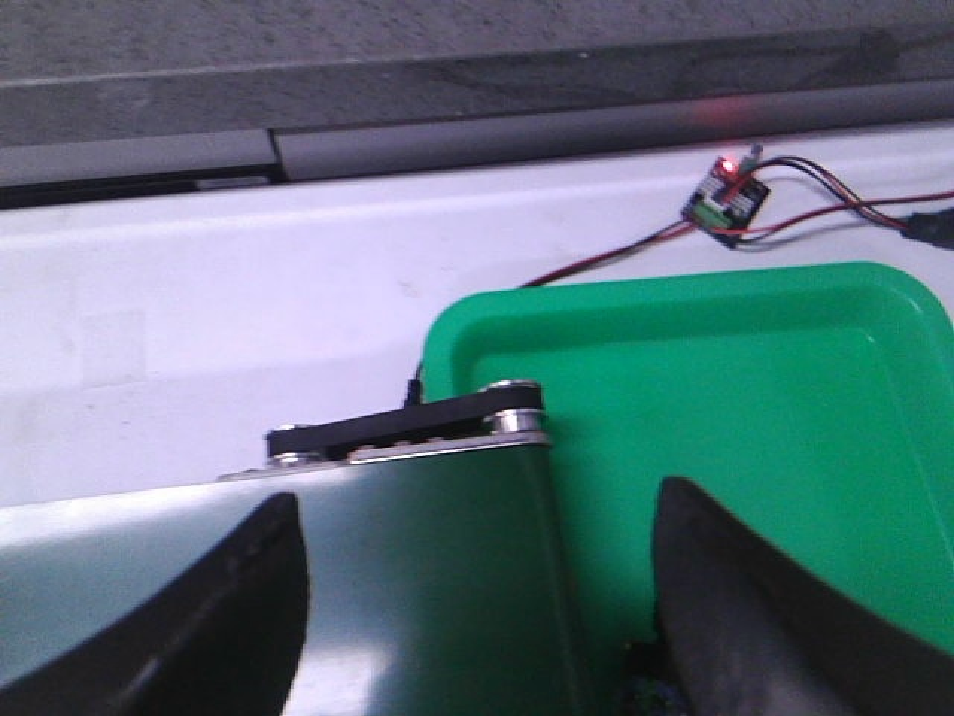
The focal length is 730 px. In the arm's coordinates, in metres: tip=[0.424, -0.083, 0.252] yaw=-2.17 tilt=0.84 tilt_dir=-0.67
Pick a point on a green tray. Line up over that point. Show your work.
Green tray: pixel (793, 388)
Spot straight below the gripper: (456, 643)
Gap right in the image ≈ 0.171 m
Gap up in the image ≈ 0.123 m
Image right, in the arm's axes = (cos(yaw), sin(yaw)) = (cos(-2.17), sin(-2.17)) = (-0.564, -0.826)
Image up, in the arm's axes = (-sin(yaw), cos(yaw)) = (0.826, -0.564)
Move = gap right · image right + gap up · image up = 0.171 · (-0.564, -0.826) + 0.123 · (0.826, -0.564) = (0.005, -0.211) m
New position = tip + move = (0.424, -0.083) + (0.005, -0.211) = (0.429, -0.294) m
Length of the move = √(0.005² + (-0.211)²) = 0.211 m
Already lined up (within 0.02 m)? 0.211 ≥ 0.02, so no
